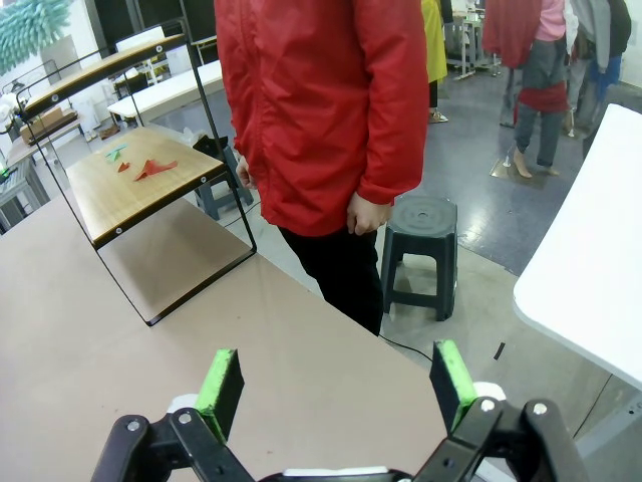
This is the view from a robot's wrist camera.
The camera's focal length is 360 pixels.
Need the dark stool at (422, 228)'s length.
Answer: 432 millimeters.
